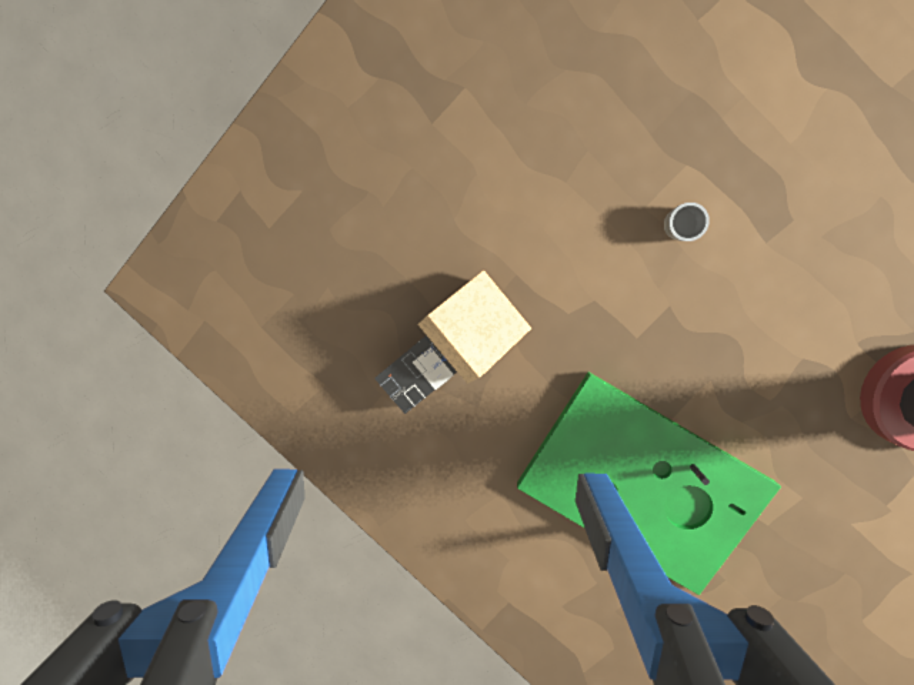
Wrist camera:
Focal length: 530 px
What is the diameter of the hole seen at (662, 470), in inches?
0.7
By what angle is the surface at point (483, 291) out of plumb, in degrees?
51
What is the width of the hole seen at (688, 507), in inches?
1.7
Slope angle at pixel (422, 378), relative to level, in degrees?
0
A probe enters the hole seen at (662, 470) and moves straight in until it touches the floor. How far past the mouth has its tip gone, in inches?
0.3
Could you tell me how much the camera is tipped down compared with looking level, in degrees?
80
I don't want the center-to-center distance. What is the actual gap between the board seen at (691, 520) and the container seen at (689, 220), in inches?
5.3
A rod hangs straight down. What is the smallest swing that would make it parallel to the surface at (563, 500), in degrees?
90
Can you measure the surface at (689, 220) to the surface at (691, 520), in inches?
10.6
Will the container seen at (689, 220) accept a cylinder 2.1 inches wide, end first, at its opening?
no
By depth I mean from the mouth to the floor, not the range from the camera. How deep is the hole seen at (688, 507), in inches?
0.3
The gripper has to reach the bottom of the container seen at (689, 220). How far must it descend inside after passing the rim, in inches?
0.8
